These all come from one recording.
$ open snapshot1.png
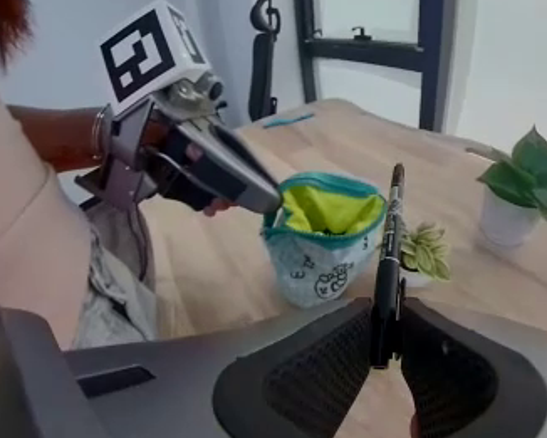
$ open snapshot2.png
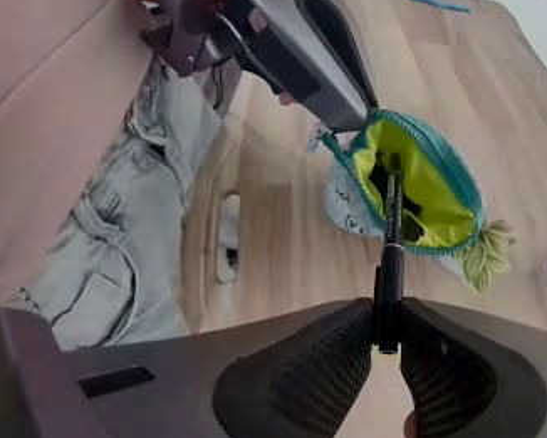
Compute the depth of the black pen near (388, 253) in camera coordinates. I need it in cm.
12.1 centimeters
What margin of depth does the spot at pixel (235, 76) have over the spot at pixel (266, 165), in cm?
7.3 centimeters
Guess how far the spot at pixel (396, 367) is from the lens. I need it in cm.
23.9 centimeters
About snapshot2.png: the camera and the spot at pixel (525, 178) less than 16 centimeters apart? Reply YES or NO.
NO
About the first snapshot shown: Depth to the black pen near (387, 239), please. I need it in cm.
12.6 centimeters
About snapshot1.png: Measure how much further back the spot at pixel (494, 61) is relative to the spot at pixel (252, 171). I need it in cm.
29.3 centimeters
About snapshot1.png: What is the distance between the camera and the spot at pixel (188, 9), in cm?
164.8 centimeters
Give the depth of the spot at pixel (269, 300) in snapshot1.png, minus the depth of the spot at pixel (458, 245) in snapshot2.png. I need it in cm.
22.0 centimeters
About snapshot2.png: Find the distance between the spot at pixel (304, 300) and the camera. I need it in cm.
29.1 centimeters
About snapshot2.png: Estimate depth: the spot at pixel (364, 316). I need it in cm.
10.1 centimeters
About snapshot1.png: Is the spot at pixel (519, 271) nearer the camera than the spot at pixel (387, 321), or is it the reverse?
the spot at pixel (387, 321)
